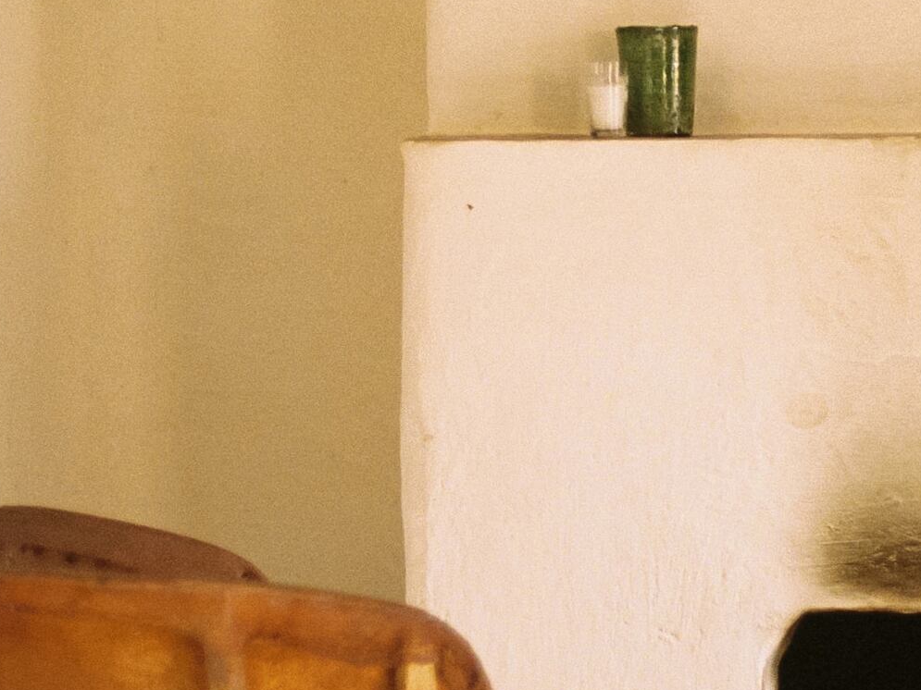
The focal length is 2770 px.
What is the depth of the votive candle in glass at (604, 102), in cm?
402.0
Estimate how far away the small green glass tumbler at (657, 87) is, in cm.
403.9
